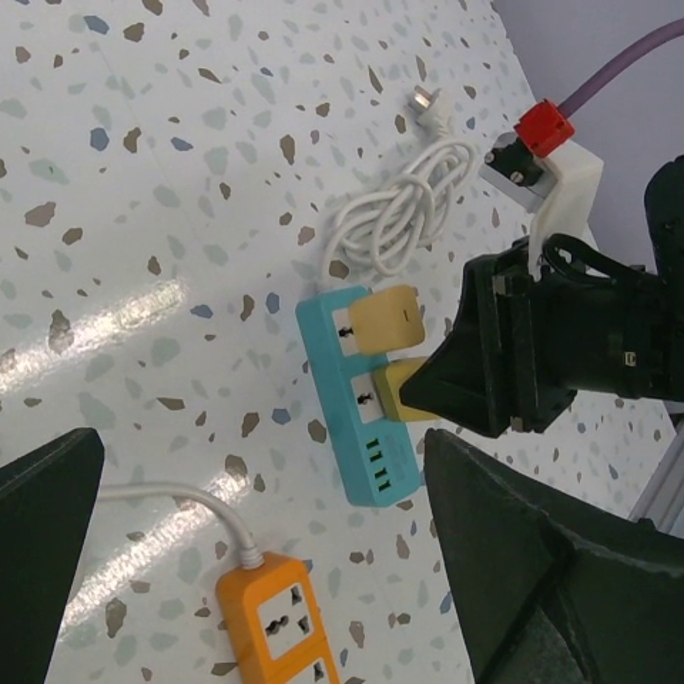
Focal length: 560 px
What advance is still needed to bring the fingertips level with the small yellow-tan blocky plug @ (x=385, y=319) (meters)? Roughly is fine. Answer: About 0.18 m
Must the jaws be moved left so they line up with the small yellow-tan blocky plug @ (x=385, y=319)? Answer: No
